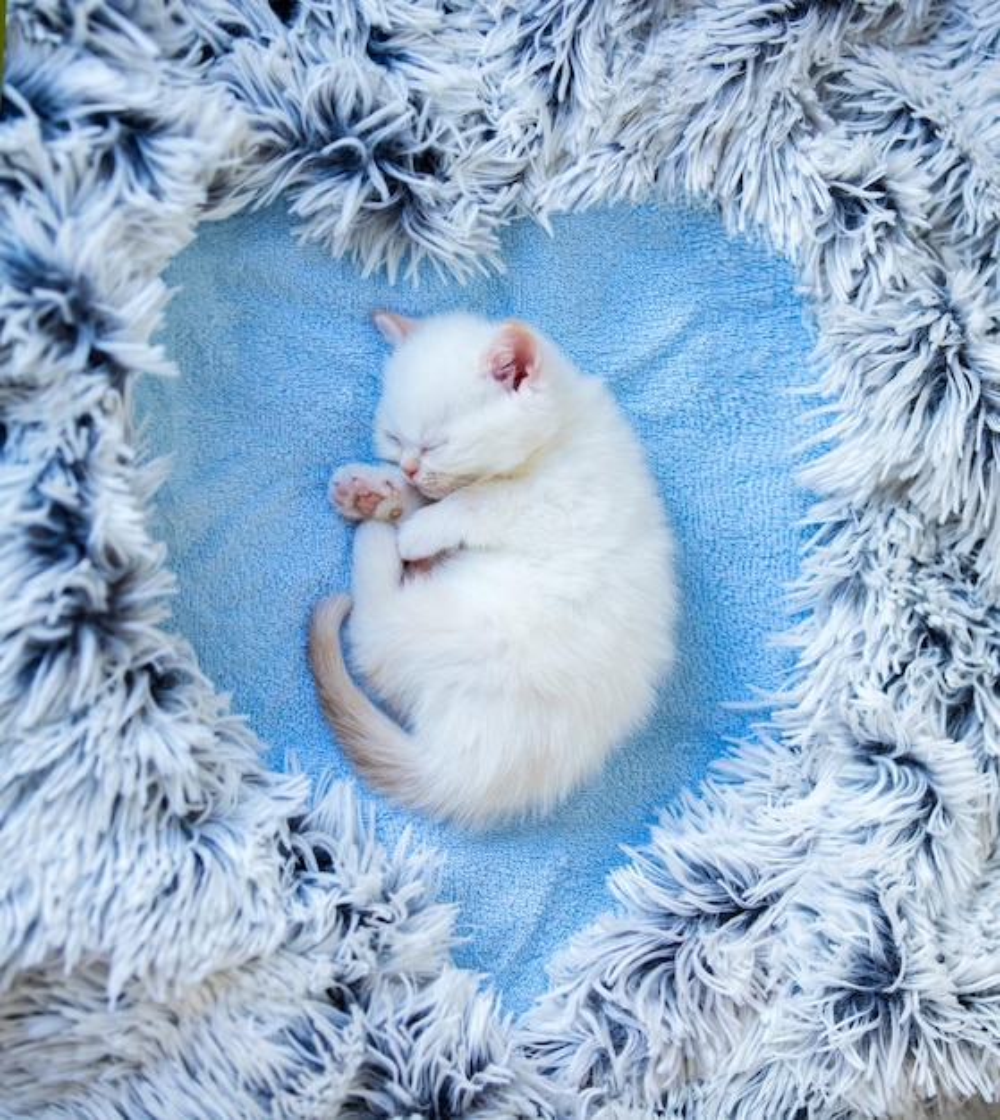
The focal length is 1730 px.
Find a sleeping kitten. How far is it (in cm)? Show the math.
Location: (492, 576)
Opposite edges: (485, 823), (503, 322)
Apparent span = sqrt((503 - 485)**2 + (823 - 322)**2) = 501 px
True span ~ 16.0 cm
Depth = focal length * true span / apparent span = 1730 * 16.0 / 501 = 55.2 cm
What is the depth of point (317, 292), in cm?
57.5
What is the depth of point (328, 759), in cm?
56.1
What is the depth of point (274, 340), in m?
0.571
